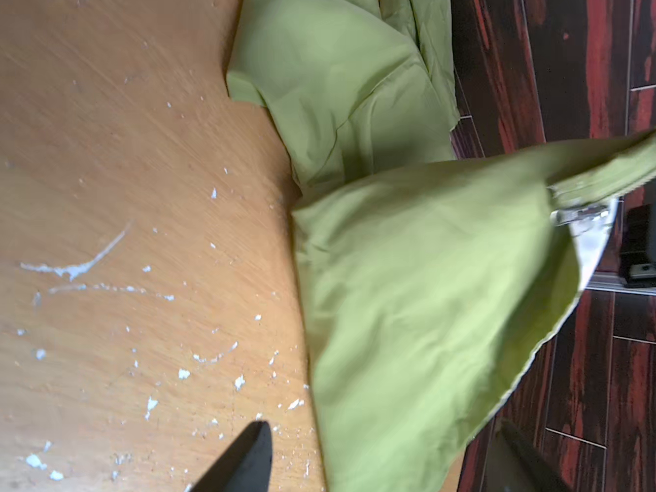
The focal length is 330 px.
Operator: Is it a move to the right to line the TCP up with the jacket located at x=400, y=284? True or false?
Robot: true
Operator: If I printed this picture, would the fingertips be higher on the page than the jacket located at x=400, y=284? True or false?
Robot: False.
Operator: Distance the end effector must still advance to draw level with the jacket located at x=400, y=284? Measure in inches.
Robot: 7.3 inches in the pointing direction.
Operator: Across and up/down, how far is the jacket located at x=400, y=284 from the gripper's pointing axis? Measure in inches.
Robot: The gripper should go 1.0 inches to the right and 2.6 inches down.
